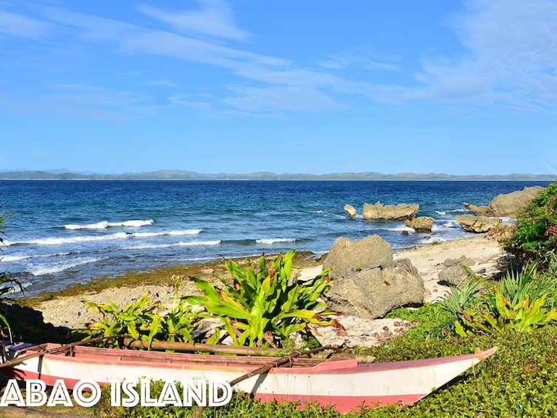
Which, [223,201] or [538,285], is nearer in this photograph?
[538,285]

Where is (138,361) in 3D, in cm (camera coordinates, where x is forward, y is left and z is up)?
(538, 162, -177)

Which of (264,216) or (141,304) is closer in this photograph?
(141,304)

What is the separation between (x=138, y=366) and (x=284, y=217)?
39.5m

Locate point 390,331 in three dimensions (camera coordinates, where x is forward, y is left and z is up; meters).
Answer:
(9.02, -2.12, -2.34)

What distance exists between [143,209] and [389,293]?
1813 inches

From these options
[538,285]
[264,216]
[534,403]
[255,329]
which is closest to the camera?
[534,403]

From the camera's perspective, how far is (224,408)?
5.16 meters

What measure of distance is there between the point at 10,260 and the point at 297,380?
66.8ft

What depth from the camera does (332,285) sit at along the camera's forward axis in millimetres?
10915

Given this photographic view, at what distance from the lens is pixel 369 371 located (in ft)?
16.8

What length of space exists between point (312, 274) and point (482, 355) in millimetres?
11185

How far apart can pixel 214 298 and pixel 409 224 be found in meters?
33.0

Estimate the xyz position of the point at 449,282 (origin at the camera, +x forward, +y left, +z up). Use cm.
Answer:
(1036, -372, -159)

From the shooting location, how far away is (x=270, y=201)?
226 ft

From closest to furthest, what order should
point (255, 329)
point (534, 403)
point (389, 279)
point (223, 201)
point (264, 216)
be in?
point (534, 403) → point (255, 329) → point (389, 279) → point (264, 216) → point (223, 201)

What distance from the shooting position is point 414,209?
42226mm

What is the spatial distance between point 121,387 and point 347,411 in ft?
8.40

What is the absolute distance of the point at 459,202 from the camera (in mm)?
69688

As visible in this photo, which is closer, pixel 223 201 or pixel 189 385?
pixel 189 385

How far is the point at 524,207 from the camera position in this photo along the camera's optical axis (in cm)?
1328

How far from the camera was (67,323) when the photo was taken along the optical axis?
36.5ft

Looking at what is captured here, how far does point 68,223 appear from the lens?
124 feet
